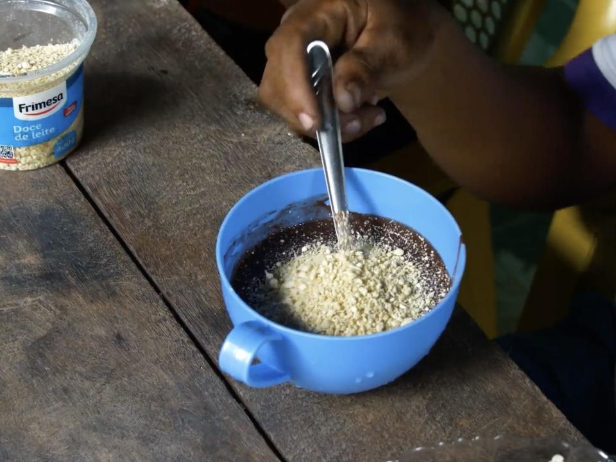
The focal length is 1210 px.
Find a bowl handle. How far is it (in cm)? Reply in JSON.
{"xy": [246, 354], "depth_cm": 59.0}
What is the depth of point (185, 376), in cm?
66.3
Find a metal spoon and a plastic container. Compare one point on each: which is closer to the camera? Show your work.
Metal spoon: at (330, 135), depth ~ 70.2 cm
Plastic container: at (322, 349), depth ~ 60.7 cm
Comparison: 60.7 < 70.2
Closer: plastic container
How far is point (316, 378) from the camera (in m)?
0.627
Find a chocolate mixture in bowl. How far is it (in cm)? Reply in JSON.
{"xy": [343, 276], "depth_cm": 66.5}
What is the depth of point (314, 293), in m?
0.660
